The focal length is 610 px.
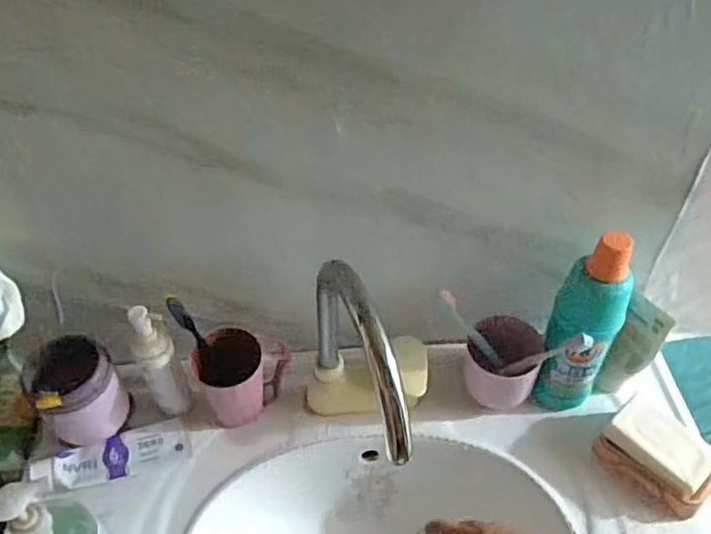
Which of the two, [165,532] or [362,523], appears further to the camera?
[362,523]

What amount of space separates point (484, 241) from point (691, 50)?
0.829 feet

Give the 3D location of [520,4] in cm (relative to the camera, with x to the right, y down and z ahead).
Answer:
(13.6, -21.6, 50.1)

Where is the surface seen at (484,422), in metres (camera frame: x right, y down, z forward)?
(0.154, 0.186, 0.729)

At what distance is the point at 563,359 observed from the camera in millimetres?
672

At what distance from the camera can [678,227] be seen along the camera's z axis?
65.4cm

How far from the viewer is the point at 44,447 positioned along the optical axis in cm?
69.3

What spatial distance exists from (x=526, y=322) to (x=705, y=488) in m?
0.249

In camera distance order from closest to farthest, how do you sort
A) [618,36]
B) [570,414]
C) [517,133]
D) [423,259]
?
[618,36] → [517,133] → [423,259] → [570,414]

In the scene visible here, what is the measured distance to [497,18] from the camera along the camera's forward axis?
0.510 m

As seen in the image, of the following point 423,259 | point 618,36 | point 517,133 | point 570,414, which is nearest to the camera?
point 618,36

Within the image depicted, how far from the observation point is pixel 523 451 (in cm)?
70.3

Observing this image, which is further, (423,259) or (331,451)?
(331,451)

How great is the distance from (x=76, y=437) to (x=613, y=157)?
2.065 feet

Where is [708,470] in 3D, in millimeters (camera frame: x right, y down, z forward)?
(372, 214, 633)

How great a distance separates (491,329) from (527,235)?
123mm

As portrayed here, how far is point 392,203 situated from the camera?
2.008 feet

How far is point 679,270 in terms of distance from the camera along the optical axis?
0.712 metres

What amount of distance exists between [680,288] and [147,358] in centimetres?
62.2

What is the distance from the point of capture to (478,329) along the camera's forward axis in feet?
2.293

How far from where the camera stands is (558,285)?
674mm

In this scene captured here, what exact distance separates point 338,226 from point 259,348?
0.168 metres
